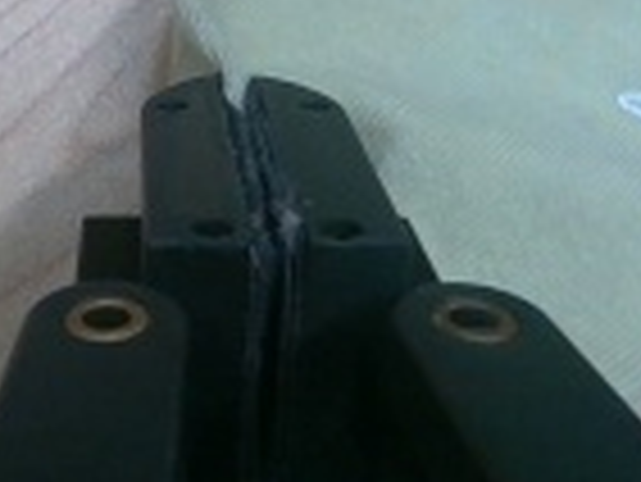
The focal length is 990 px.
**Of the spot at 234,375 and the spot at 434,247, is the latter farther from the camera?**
yes

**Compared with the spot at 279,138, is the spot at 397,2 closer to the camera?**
no

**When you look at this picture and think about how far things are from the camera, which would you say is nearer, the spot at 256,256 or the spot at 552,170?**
spot at 256,256

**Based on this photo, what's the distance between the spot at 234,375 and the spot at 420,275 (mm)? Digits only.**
17

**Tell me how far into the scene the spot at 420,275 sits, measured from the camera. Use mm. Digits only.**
83

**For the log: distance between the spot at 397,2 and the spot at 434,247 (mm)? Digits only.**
34

